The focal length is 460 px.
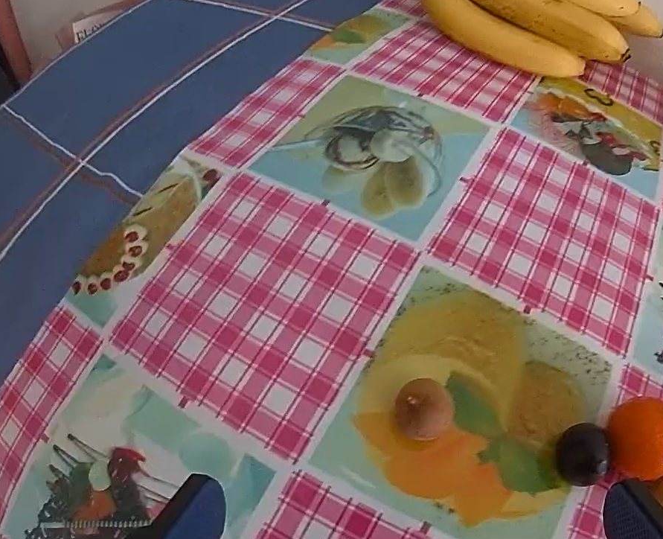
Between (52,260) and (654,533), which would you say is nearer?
(654,533)

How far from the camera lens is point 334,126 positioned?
28.7 centimetres

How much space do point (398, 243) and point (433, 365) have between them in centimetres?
6.8

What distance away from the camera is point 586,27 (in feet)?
0.895

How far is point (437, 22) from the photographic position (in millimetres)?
342

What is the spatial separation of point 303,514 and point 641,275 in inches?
8.80

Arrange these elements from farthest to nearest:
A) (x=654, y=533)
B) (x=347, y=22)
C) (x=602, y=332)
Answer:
(x=347, y=22), (x=602, y=332), (x=654, y=533)

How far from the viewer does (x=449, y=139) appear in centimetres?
27.7

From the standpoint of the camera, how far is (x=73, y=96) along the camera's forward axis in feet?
1.121

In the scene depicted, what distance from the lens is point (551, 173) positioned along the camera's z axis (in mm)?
261

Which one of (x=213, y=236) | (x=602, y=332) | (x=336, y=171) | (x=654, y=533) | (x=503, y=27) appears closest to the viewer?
(x=654, y=533)

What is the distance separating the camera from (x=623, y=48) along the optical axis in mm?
267

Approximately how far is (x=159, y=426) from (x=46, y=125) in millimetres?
290

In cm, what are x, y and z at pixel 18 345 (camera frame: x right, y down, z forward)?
(-18.5, 3.4, 21.8)

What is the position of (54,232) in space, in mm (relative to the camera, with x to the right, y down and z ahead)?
(-181, -31, 259)

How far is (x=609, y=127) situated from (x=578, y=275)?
154 millimetres

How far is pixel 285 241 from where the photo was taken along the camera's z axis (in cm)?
24.0

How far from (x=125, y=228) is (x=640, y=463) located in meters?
0.294

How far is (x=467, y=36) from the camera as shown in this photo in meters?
0.328

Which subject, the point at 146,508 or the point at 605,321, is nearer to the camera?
the point at 146,508

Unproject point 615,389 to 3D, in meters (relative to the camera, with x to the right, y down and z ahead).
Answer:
(0.140, 0.056, 0.188)

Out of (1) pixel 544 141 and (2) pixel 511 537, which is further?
(1) pixel 544 141

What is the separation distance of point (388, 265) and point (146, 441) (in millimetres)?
145
